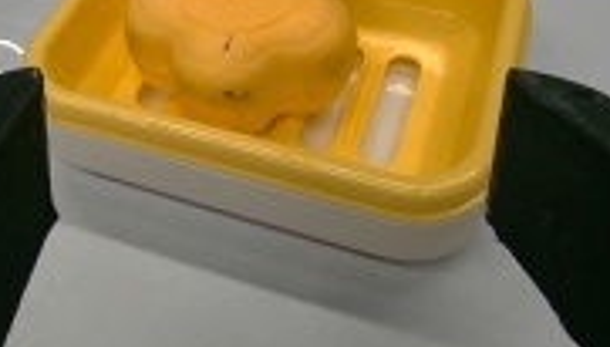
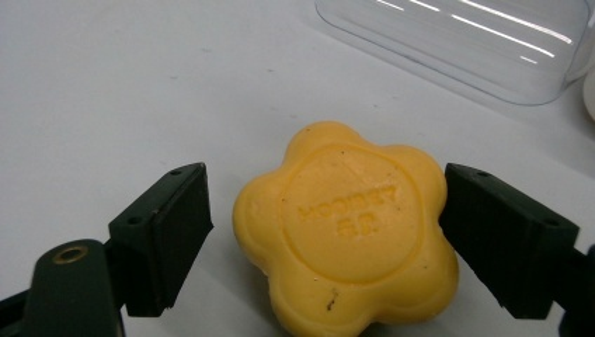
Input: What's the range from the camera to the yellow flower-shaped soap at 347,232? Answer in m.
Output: 0.078 meters
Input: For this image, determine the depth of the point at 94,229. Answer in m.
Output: 0.116 meters
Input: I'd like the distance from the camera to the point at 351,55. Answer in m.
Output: 0.150 meters
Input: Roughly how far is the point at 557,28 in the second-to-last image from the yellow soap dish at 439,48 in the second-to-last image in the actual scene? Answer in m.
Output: 0.048 meters
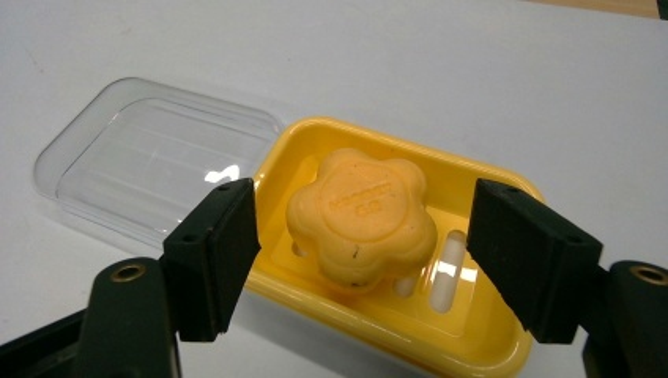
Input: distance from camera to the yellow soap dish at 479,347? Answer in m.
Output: 0.135 meters
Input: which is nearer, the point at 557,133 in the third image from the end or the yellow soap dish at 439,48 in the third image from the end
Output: the point at 557,133 in the third image from the end
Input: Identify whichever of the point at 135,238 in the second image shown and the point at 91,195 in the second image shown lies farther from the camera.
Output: the point at 91,195 in the second image shown
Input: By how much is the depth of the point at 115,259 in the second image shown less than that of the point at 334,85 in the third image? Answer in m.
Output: 0.176 meters
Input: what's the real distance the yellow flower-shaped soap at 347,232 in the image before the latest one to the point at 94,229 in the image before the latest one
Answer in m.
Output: 0.098 meters
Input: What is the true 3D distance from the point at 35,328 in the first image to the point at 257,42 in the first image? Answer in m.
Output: 0.094 meters
